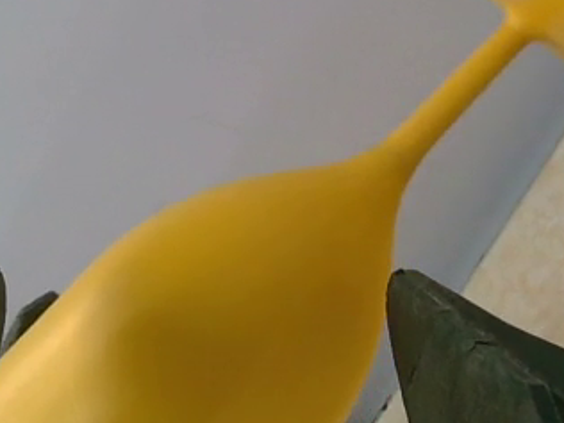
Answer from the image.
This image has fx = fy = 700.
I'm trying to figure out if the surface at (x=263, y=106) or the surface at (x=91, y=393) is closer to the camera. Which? the surface at (x=91, y=393)
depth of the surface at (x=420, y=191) ~80 centimeters
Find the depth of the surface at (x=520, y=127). ~80 centimeters
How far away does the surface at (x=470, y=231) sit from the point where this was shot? ~83 centimeters
